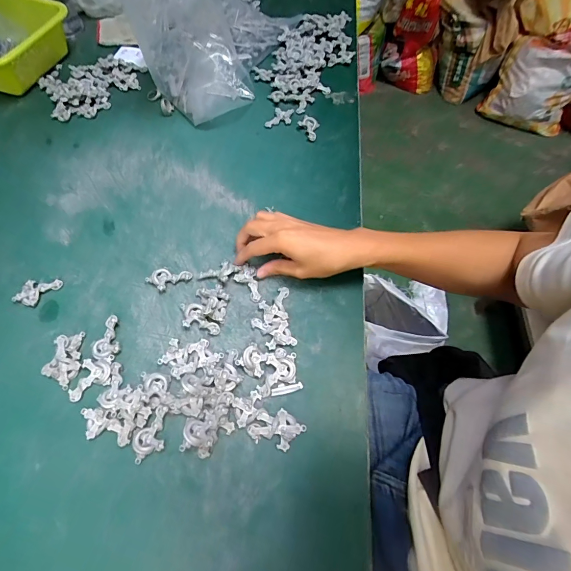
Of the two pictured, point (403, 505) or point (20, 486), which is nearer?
point (20, 486)

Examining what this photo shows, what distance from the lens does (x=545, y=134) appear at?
164.5cm

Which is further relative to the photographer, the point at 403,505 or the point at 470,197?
the point at 470,197

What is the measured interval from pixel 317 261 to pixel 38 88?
57.8 centimetres

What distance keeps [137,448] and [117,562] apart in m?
0.083

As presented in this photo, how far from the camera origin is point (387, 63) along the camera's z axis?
1.714 meters

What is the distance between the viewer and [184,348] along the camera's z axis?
0.356m

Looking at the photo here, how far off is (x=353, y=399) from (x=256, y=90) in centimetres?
48.1

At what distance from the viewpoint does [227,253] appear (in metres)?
0.413

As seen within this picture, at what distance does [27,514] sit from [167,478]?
0.119 meters

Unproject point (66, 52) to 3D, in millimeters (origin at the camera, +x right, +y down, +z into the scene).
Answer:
(-405, -431, 582)

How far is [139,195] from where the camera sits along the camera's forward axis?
45.0 cm

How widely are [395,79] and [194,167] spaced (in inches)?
67.25

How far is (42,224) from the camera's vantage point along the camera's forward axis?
0.420 m

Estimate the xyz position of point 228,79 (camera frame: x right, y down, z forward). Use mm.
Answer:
(-94, -339, 537)

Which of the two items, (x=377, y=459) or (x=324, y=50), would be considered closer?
(x=377, y=459)

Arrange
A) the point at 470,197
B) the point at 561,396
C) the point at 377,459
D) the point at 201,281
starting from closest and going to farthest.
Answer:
the point at 561,396, the point at 201,281, the point at 377,459, the point at 470,197

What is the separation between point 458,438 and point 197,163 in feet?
1.476

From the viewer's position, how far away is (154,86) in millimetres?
533

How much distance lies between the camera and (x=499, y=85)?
1596 millimetres

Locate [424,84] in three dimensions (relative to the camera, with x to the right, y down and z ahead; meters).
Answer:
(0.711, -1.042, 1.769)

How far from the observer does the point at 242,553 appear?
0.973 ft

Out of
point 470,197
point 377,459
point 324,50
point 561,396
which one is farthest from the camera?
point 470,197
